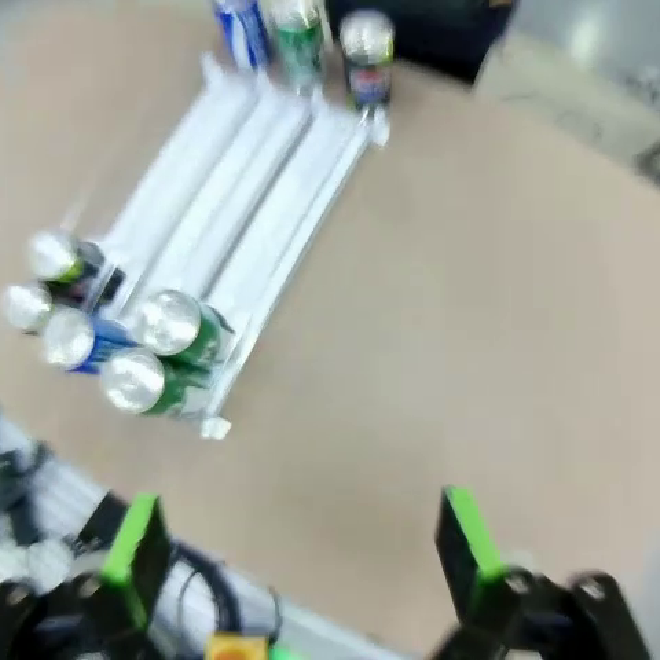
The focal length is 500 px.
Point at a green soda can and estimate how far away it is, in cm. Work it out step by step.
Position in the image: (183, 330)
Endpoints: (168, 357), (197, 300)
Apparent span = √((197 − 168)² + (357 − 300)²) = 64 px
Physical span ≈ 4.7 cm
Depth = focal length × physical span / apparent span = 500 × 4.7 / 64 = 36.7 cm
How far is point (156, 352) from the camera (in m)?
0.36
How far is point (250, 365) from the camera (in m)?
0.50
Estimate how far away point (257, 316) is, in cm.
50.0
